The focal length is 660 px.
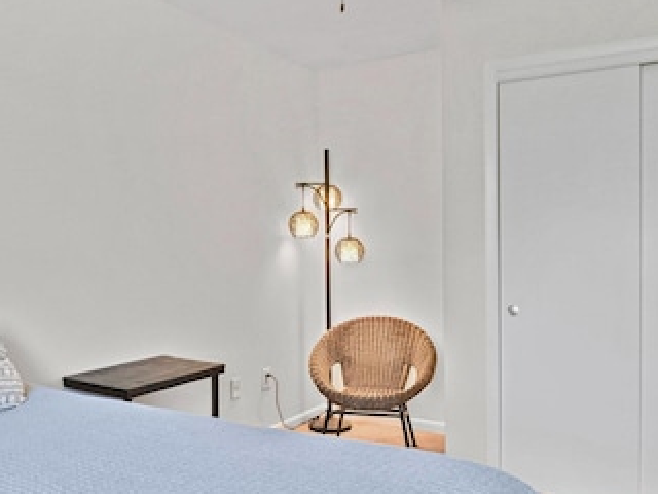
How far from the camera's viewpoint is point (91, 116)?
288 cm

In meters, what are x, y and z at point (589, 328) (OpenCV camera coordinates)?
(1.21, 0.38, 3.13)

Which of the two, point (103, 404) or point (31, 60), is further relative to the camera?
point (31, 60)

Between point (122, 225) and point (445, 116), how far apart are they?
1710 millimetres

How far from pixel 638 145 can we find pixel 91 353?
2616 millimetres

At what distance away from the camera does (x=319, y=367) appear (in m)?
3.88

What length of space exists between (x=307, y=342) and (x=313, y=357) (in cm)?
59

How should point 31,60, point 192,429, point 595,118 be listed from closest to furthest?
point 192,429
point 31,60
point 595,118

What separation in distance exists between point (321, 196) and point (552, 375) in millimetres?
1903

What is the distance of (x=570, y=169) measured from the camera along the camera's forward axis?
3168mm

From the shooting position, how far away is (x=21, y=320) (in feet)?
8.38

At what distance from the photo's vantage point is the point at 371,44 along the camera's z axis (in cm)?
406

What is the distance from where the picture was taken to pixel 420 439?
4106 mm

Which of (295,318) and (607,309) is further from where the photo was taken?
(295,318)

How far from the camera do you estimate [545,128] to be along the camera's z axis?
3214mm

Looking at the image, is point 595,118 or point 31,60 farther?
point 595,118

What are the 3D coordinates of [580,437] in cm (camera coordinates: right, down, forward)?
(118, 90, 315)

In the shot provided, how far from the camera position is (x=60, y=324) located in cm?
271

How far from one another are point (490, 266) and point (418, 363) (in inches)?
34.8

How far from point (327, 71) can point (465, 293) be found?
2027mm

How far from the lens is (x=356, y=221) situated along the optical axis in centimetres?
452

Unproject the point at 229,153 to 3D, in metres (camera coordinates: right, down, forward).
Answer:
(-0.58, -0.54, 3.75)

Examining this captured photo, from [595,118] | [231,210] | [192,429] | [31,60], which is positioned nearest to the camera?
[192,429]
